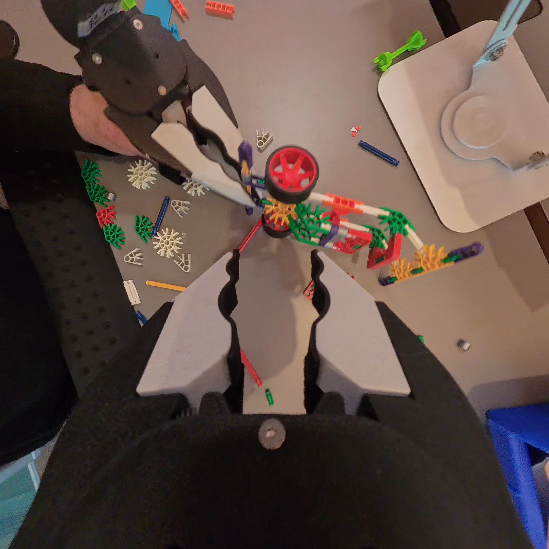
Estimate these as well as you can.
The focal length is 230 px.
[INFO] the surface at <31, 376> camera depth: 26.1 centimetres
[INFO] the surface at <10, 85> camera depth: 21.2 centimetres
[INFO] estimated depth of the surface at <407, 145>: 28.4 centimetres
